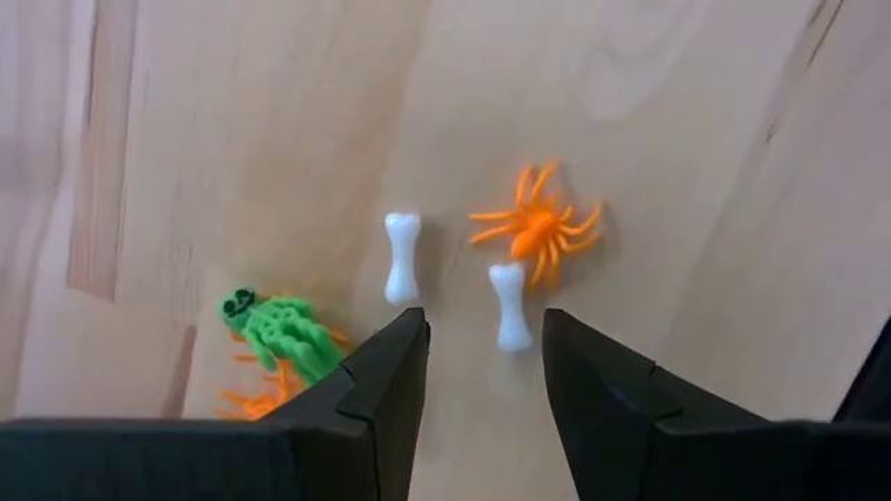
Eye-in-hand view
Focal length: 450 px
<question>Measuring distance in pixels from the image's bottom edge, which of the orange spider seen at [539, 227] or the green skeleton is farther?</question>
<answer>the orange spider</answer>
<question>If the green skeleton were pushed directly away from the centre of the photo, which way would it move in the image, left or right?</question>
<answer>left</answer>
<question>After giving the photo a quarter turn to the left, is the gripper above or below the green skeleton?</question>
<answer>above</answer>
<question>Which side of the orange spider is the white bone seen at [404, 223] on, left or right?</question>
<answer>left</answer>
